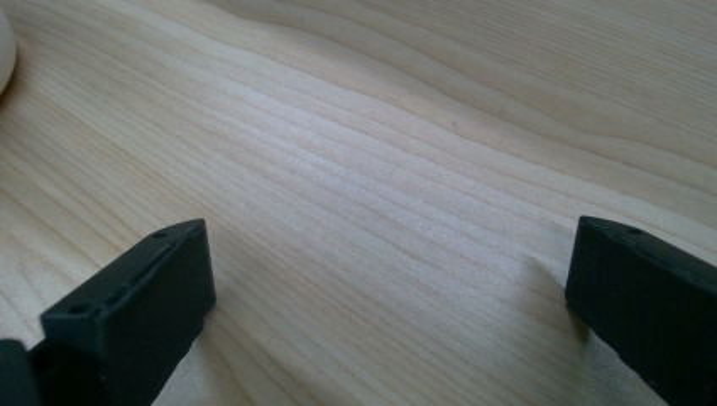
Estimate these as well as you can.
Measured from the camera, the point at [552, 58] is 0.136 m away.
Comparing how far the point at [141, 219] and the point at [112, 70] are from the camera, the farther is the point at [112, 70].
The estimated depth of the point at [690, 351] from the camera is 0.057 m.
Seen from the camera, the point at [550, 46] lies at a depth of 0.139 m.
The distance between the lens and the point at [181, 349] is 0.070 m.
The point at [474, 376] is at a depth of 0.088 m.
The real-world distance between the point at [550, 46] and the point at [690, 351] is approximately 0.119 m.
